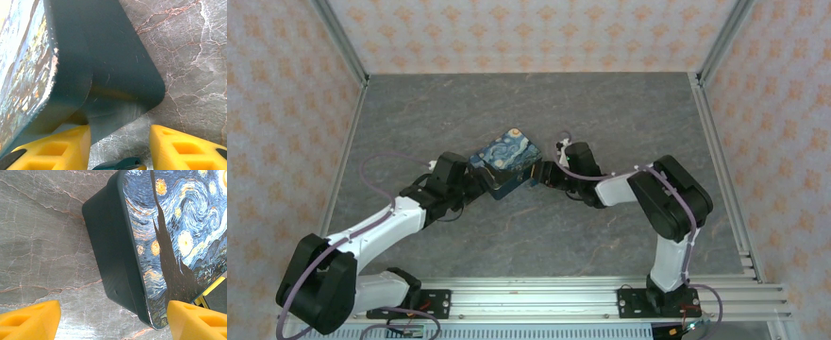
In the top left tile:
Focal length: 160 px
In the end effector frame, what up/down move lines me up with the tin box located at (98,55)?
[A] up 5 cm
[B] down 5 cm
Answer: A
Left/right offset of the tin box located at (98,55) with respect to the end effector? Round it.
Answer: left 1 cm
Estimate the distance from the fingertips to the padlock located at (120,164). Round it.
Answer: 2 cm
